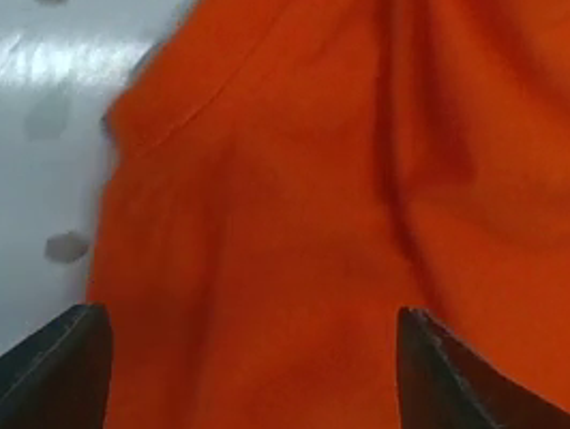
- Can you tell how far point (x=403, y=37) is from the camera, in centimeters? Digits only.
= 22
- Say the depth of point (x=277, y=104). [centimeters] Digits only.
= 22
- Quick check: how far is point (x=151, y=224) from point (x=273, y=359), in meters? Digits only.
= 0.05
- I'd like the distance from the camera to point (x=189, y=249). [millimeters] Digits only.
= 215
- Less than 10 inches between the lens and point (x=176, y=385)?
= yes
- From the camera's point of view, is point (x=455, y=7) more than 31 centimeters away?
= no
